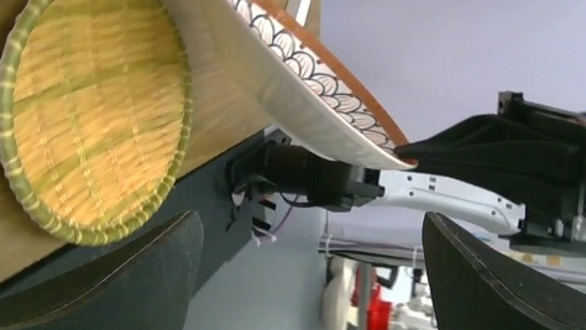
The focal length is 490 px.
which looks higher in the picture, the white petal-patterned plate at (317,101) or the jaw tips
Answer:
The white petal-patterned plate at (317,101).
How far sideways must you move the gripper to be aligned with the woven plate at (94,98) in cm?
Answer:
Left by 14.7 centimeters.
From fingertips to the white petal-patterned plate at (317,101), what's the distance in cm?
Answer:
11.8 centimeters.
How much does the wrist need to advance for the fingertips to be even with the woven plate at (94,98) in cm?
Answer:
14.8 centimeters.
